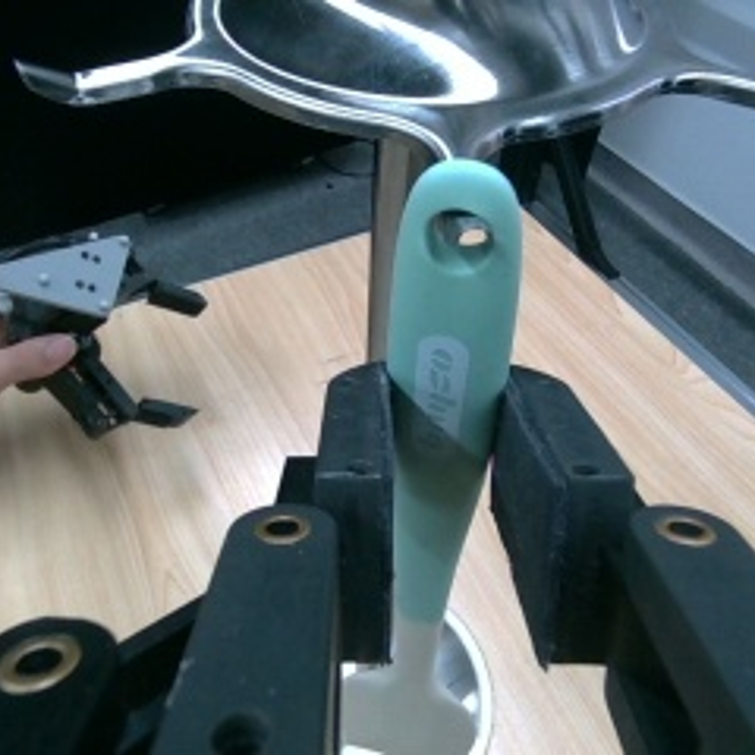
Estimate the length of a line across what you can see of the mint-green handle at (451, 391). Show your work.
Real size ≈ 1.5 cm
Edges: (396, 386), (499, 396)
Size in the image = √((499 - 396)² + (396 - 386)²) = 103 px
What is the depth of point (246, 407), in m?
0.557
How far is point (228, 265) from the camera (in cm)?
165.0
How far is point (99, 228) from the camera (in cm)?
169.6
